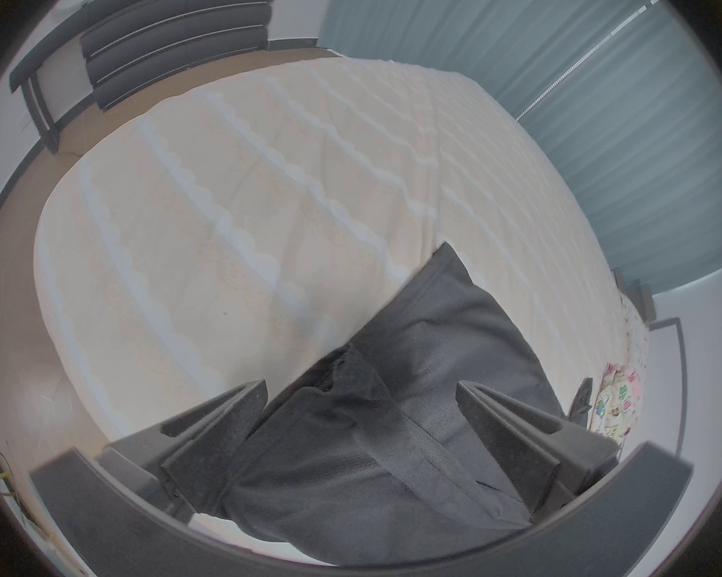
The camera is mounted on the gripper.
Prompt: please estimate depth for the spot at pixel (484,359)
Response: About 17.2 centimetres from the camera.

Prompt: Let me know the depth of the spot at pixel (289,329).
Response: Around 13.1 centimetres.

Prompt: Please compute the straight-line distance between the spot at pixel (289,329) and the spot at pixel (294,460).
Response: The distance is about 8.6 centimetres.

Prompt: Which has more distance from the camera: the spot at pixel (294,460) or the spot at pixel (317,209)?
Response: The spot at pixel (317,209) lies farther out.

Prompt: How far is the spot at pixel (293,429) from me, looking through this camera?
Response: That's 11.1 centimetres.

Prompt: the spot at pixel (274,351) further than 20 centimetres from cam
Response: No.

Prompt: What depth does the camera see the spot at pixel (254,257) at?
Response: Maybe 13.5 centimetres.

Prompt: In the actual world, the spot at pixel (484,359) is how far from the spot at pixel (254,257)?
Response: They're about 21.3 centimetres apart.

